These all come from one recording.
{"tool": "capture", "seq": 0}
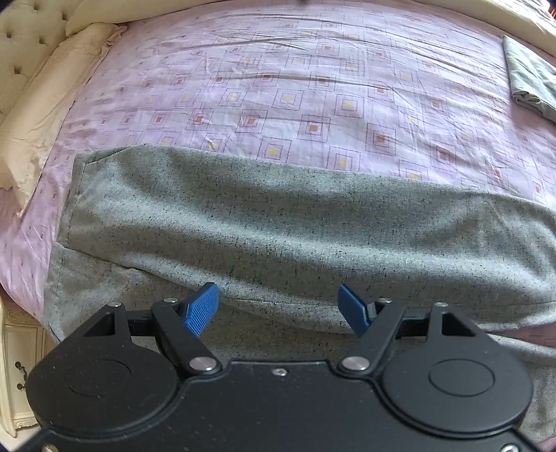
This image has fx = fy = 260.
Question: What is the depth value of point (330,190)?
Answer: 26.6 cm

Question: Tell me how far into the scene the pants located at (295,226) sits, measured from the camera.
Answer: 25.7 cm

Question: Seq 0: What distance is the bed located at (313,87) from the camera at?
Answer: 31.8 cm

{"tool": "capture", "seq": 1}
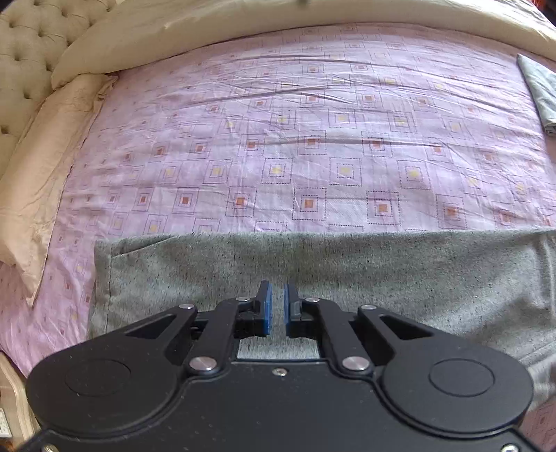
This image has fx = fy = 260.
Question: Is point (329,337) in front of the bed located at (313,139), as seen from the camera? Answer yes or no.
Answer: Yes

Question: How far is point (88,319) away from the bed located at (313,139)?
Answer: 41.4 cm

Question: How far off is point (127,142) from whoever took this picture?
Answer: 42.5 cm

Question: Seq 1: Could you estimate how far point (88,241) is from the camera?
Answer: 35.4 cm

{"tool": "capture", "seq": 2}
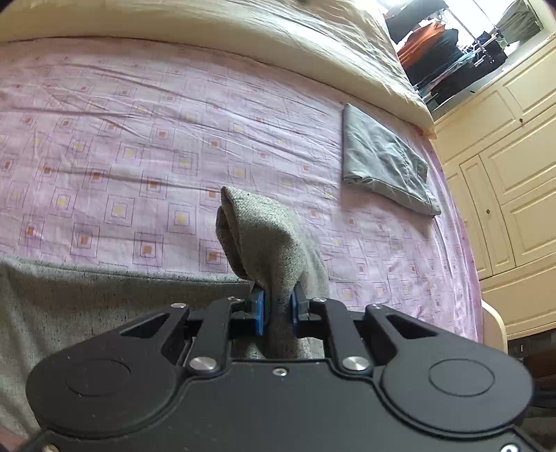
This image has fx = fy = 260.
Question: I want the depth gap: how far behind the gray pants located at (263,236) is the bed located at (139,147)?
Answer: 17.9 cm

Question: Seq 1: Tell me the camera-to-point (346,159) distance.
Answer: 29.6 cm

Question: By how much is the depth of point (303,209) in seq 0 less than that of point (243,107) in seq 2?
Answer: 17.2 cm

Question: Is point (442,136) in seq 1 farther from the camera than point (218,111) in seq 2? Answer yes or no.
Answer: No

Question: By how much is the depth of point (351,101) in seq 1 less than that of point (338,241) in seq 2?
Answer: 9.0 cm

